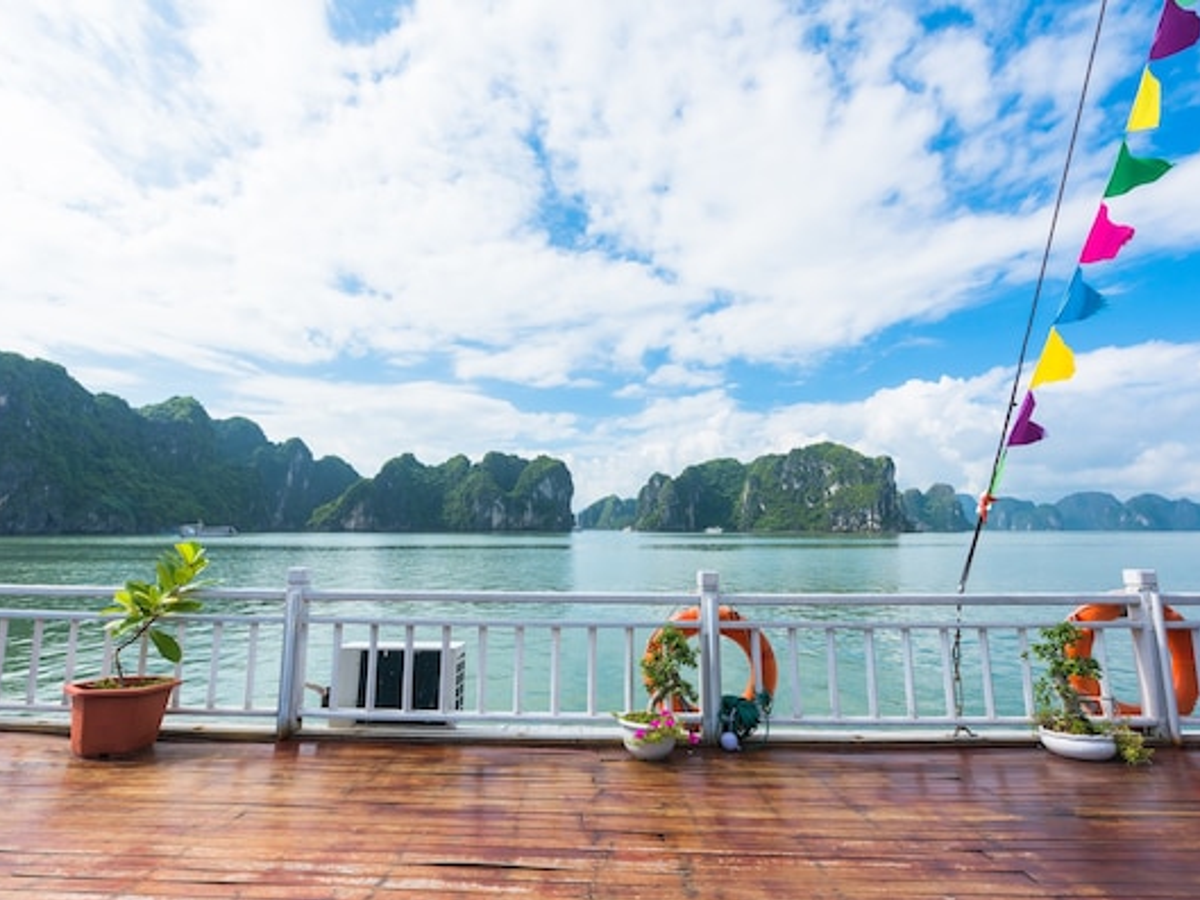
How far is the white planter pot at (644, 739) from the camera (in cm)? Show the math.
Edge pixels: (620, 730), (676, 745)
Physical size: about 30.7 cm
Size in pixels = sqrt((676 - 620)^2 + (745 - 730)^2) = 58 px
Focal length: about 640 px
Depth = focal length * physical size / size in pixels = 640 * 30.7 / 58 = 338.8 cm
